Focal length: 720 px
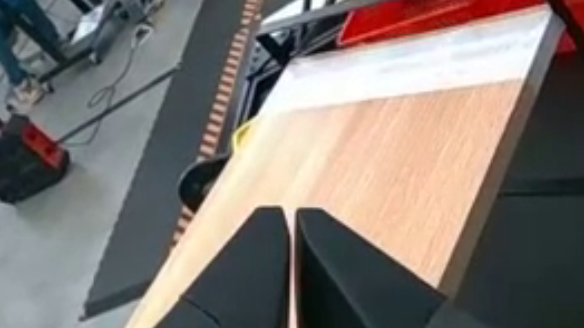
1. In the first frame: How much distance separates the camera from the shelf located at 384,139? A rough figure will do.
15 inches
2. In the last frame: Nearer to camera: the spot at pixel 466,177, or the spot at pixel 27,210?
the spot at pixel 466,177
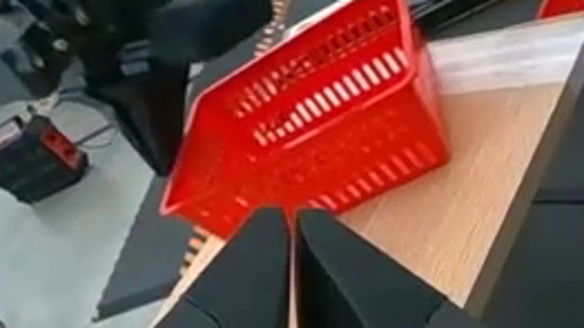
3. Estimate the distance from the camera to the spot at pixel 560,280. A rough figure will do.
18 inches
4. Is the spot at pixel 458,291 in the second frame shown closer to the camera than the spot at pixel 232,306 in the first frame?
no
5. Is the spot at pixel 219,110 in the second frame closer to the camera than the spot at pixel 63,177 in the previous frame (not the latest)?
yes
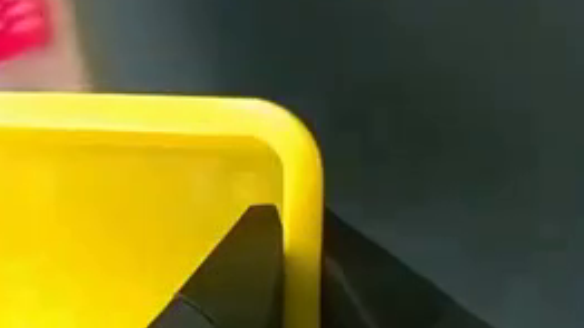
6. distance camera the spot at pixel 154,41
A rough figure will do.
18 inches
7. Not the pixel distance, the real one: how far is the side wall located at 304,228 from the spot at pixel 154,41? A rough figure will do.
16 inches
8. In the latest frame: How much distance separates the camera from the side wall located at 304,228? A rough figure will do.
4 inches
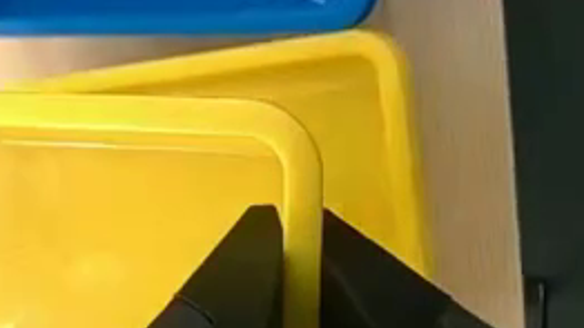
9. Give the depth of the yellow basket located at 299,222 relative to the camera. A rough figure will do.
3 inches
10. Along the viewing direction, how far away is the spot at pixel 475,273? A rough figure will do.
8 inches
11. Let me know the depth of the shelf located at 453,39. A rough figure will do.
8 inches
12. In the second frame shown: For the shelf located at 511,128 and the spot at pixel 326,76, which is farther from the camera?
the spot at pixel 326,76
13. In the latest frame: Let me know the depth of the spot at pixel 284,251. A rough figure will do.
3 inches
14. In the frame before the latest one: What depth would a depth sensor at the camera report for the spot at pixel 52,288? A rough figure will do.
6 inches
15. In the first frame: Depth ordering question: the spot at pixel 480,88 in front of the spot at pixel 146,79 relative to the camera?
yes
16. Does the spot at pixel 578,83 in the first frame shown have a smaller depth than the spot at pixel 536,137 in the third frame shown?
no
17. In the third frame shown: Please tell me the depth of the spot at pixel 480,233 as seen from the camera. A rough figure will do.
15 inches
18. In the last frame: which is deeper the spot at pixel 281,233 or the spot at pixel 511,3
the spot at pixel 511,3
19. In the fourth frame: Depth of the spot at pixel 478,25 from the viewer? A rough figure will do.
7 inches
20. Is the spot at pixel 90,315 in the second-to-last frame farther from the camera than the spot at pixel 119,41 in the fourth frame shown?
no
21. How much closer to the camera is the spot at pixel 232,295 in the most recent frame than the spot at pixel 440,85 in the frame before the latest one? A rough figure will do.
12 inches
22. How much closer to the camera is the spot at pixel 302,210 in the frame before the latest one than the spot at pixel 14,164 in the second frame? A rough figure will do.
135 inches
